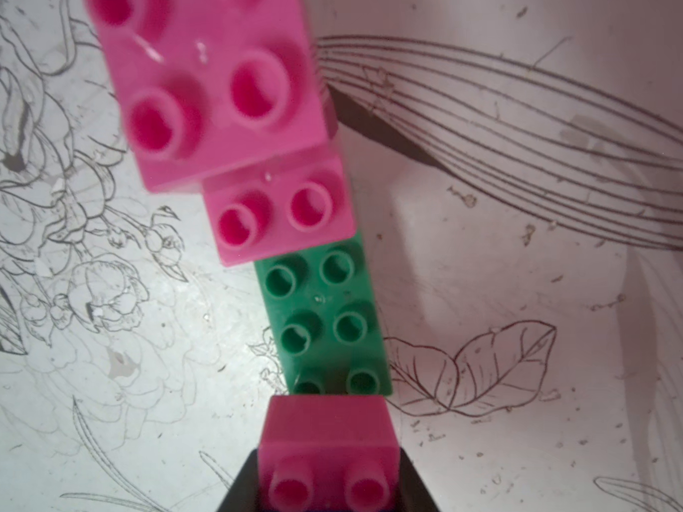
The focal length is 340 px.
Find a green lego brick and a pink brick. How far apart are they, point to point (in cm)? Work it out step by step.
Green lego brick: at (316, 283), depth ≈ 9.3 cm
Pink brick: at (329, 452), depth ≈ 7.1 cm
Gap across the image ≈ 3.3 cm
Depth gap = 9.3 - 7.1 = 2.2 cm
Distance = √(gap across the image² + depth gap²) = √(3.3² + 2.2²) = 4.0 cm
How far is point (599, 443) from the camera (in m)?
0.117
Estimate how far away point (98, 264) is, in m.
0.124
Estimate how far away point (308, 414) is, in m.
0.080
